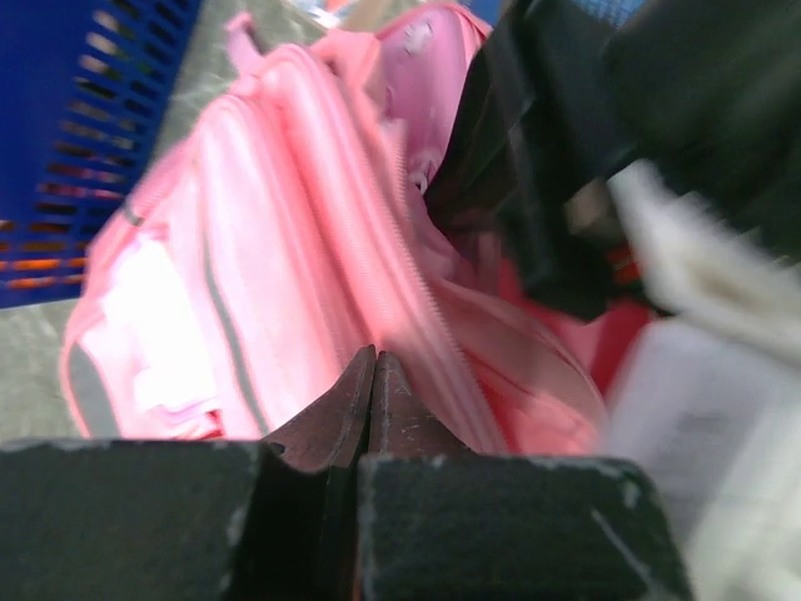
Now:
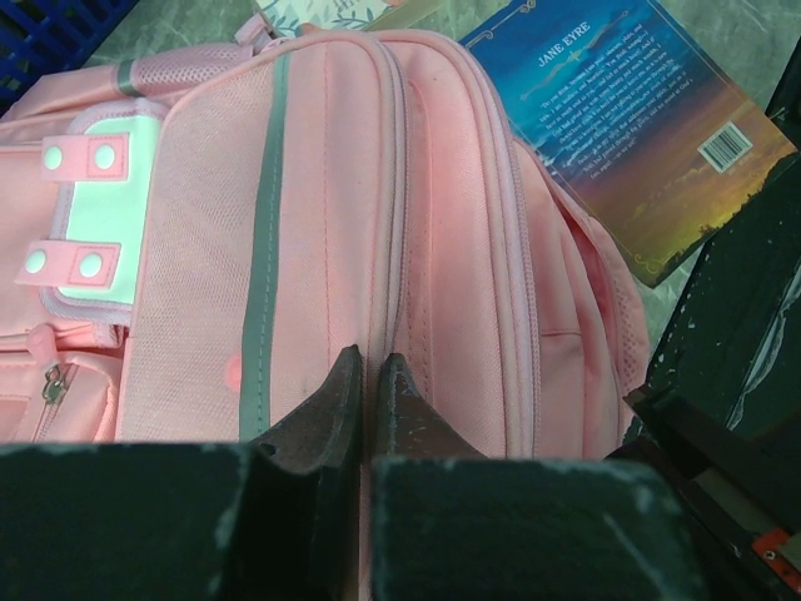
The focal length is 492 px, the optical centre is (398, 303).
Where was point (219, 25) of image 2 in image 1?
[258, 27]
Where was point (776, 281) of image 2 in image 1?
out of view
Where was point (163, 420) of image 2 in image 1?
[246, 356]
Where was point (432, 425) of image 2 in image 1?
on the gripper
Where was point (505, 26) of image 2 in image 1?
out of view
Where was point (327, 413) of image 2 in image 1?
on the gripper
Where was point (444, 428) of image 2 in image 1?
on the gripper
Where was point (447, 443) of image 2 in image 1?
on the gripper
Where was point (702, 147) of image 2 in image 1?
out of view
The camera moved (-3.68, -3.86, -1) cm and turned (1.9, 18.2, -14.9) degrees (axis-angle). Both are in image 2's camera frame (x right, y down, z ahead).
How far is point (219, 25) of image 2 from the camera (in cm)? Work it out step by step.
Same point in image 1: (258, 27)
Lens distortion: small
With the camera's turn undone = (258, 27) rotated by (-1.9, -18.2, 14.9) degrees = (161, -37)
Disparity in y = -37 - 25 = -62 px
Pixels from centre = -37 - 303 = -340 px
Depth = (focal length * move down - pixels from centre * move ahead) / disparity = (492 * (-3.86) - (-340) * (-1)) / (-62) = (-1899.12 - 340) / (-62) = -2239.12 / (-62) = 36.1 cm
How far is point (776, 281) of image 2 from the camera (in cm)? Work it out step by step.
Same point in image 1: out of view, so can't triangulate
Depth by eye ≈ 34.5 cm
